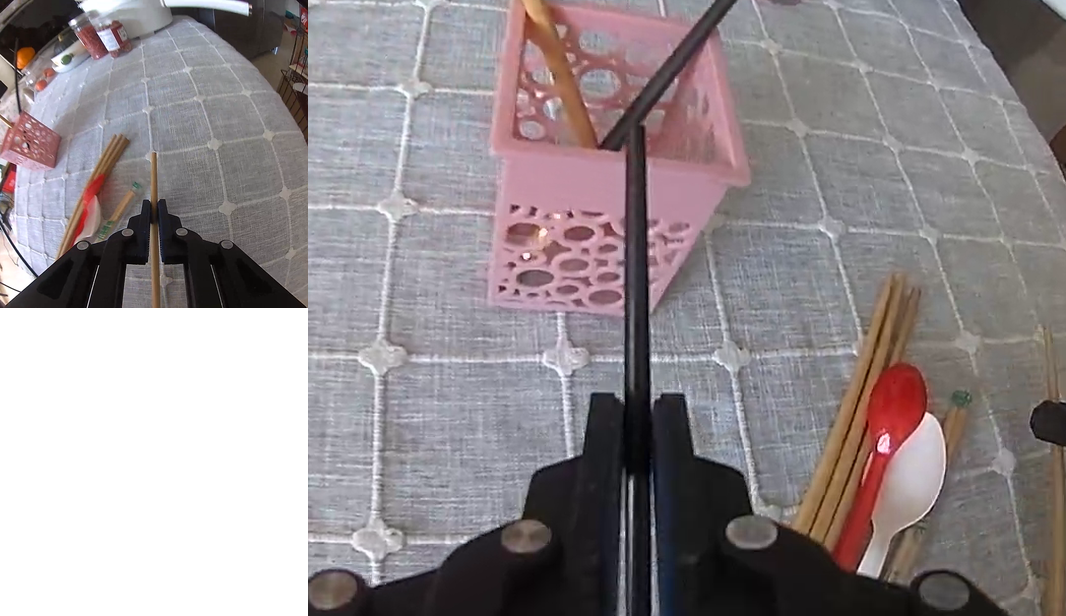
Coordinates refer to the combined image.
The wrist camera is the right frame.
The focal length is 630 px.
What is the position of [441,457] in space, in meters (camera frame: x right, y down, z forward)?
(-0.087, 0.055, 0.208)

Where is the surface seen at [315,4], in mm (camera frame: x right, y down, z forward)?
(-205, -166, 273)

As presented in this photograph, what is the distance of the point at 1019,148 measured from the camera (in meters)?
0.433

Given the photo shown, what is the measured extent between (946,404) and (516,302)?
0.212 metres

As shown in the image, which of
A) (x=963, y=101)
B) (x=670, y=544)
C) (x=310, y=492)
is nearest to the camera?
(x=670, y=544)

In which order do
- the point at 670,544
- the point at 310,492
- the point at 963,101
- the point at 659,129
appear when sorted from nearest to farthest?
the point at 670,544 → the point at 310,492 → the point at 659,129 → the point at 963,101

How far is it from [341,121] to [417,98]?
0.128ft

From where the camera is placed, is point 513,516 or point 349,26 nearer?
point 513,516

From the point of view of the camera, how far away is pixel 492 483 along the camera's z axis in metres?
0.210

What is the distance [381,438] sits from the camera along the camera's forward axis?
7.96 inches

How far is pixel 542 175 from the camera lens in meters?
0.173

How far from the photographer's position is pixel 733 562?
7.2 cm

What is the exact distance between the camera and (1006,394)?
0.311m

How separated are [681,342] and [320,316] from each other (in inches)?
5.82

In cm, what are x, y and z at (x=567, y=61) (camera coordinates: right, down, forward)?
(-4.1, -8.5, 20.2)

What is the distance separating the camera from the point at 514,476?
0.702 feet

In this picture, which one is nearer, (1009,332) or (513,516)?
(513,516)

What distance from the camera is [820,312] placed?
29.5 centimetres

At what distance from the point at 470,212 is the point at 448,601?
0.217 metres

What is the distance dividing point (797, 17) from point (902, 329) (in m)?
0.245

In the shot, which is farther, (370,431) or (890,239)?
(890,239)

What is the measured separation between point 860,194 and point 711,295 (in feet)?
0.409

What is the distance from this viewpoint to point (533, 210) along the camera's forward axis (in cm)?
18.9
